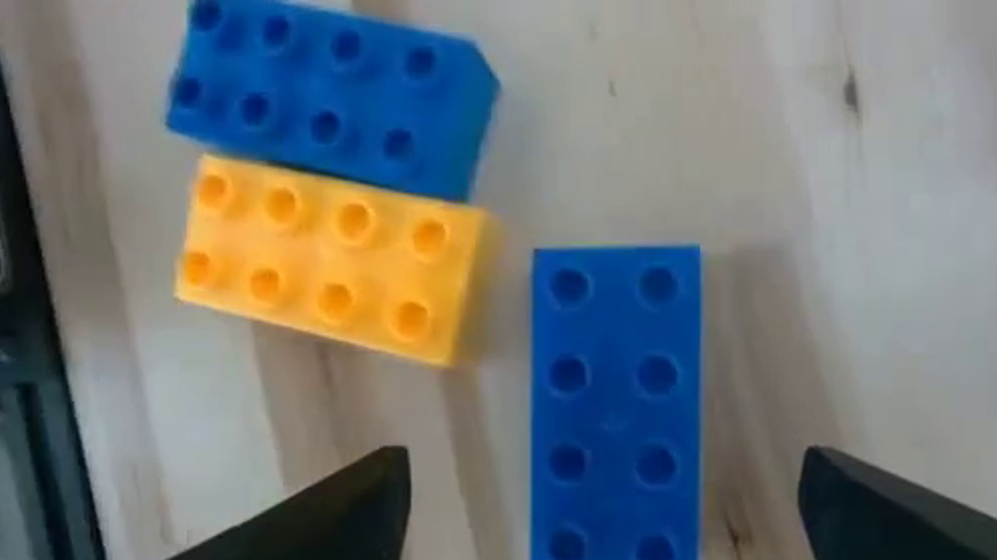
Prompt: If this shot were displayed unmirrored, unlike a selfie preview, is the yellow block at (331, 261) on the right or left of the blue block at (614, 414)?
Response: left

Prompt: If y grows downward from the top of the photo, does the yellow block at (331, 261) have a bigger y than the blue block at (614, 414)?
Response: no

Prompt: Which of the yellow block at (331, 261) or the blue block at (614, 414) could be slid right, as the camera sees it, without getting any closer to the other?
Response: the blue block

